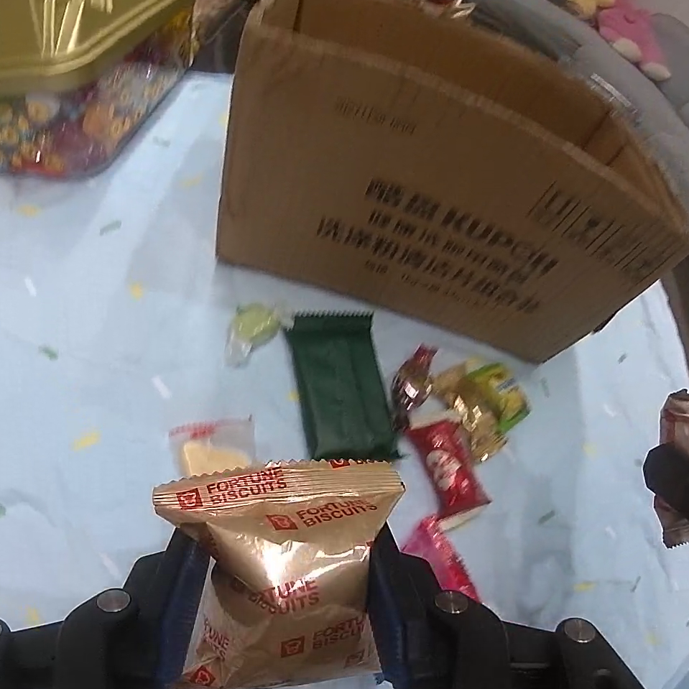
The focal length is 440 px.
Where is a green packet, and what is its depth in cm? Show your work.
Pixel: (332, 348)
Edge pixels: (298, 395), (382, 379)
Apparent span = sqrt((382 - 298)**2 + (395 - 379)**2) = 86 px
Physical span ~ 4.7 cm
Depth = focal length * physical span / apparent span = 440 * 4.7 / 86 = 24.0 cm
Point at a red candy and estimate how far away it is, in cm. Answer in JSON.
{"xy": [440, 442], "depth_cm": 22.2}
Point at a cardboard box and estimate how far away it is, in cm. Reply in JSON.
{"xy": [412, 163], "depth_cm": 15.6}
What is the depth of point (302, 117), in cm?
14.8
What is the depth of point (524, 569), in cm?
21.9
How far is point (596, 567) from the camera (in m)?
0.226
